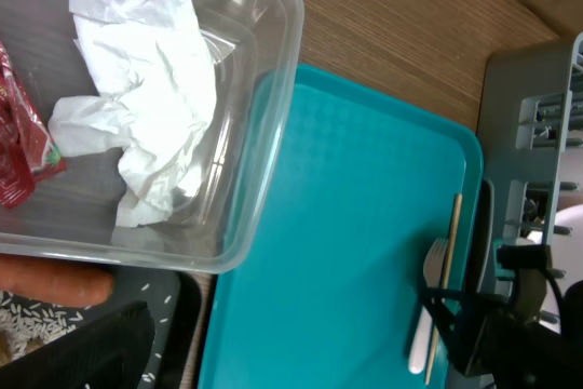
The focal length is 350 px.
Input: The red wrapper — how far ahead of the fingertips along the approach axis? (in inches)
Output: 5.2 in.
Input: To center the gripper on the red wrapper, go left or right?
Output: Left.
